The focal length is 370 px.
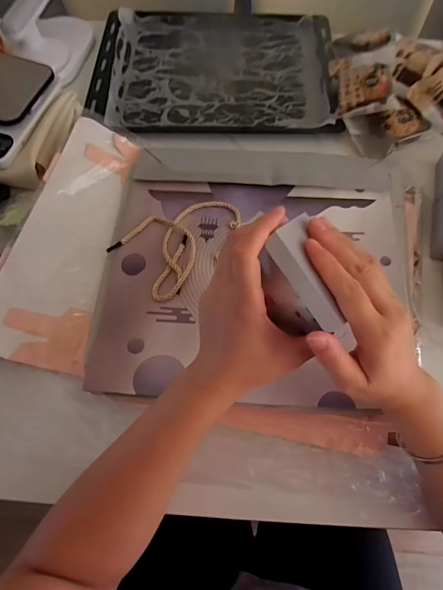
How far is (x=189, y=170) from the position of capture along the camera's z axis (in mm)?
508

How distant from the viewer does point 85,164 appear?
0.502m

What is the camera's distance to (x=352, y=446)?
0.348 meters

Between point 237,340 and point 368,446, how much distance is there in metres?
0.185

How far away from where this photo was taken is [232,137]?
1.858ft

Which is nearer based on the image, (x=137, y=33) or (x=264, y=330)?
(x=264, y=330)

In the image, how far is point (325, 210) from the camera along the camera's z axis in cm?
46.8

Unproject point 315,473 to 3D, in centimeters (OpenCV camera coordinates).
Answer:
(9.3, 17.7, 34.8)

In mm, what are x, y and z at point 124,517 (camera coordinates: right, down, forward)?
(-80, 186, 303)

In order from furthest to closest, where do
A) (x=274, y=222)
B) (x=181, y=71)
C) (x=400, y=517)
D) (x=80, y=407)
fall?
(x=181, y=71) → (x=80, y=407) → (x=400, y=517) → (x=274, y=222)

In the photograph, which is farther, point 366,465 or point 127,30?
point 127,30

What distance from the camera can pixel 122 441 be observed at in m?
0.323

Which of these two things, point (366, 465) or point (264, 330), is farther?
point (366, 465)

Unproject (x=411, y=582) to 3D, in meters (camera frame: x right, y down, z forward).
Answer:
(0.490, 0.742, 0.877)

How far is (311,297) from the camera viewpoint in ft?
0.869

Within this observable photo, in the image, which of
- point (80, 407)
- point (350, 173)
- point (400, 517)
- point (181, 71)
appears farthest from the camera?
point (181, 71)

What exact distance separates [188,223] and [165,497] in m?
0.304

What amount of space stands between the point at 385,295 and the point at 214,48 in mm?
591

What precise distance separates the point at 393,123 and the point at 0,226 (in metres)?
0.541

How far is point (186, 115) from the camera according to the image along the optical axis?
1.928ft

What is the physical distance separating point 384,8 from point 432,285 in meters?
0.768

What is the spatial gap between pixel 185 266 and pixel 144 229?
7.3 cm

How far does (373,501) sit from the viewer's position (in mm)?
325
